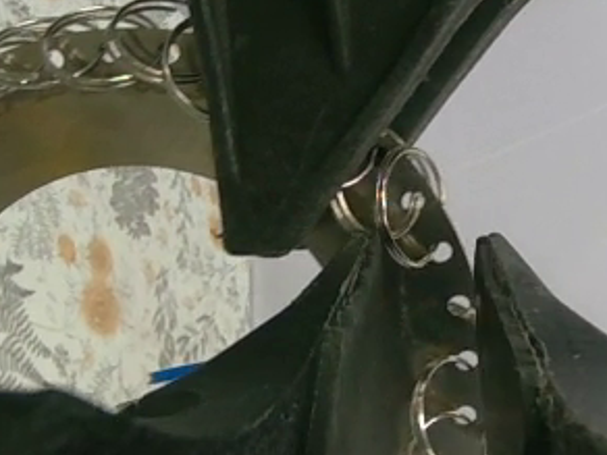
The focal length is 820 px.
- Checking: how far is point column 233, row 190 from my camera right now?
- About 14.2 cm.
- From where the camera stands, is point column 325, row 11 or point column 593, row 150 closer?
- Point column 325, row 11.
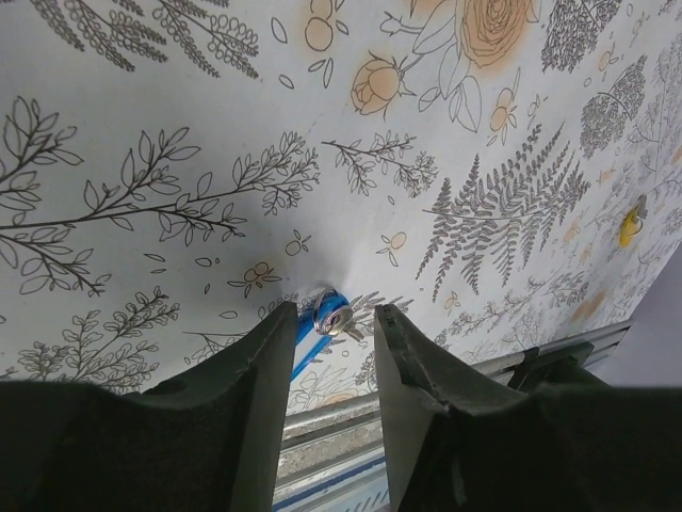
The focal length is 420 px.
- Checking: how far is point column 129, row 340 from my camera right now?
- About 11.9 cm.
- From where the camera stands, is point column 449, row 125 or point column 236, row 164 closer?
- Point column 236, row 164.
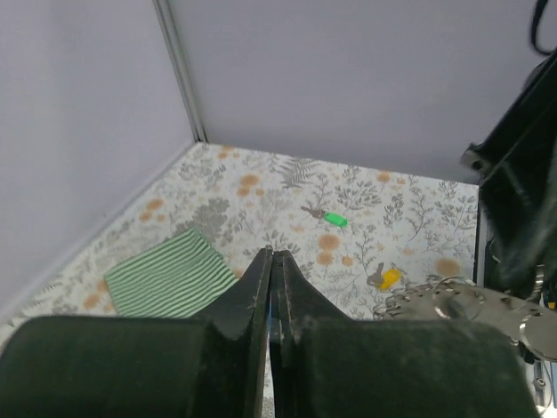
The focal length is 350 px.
- Checking: how far is point column 182, row 250 from my camera right now?
- About 64.4 cm.
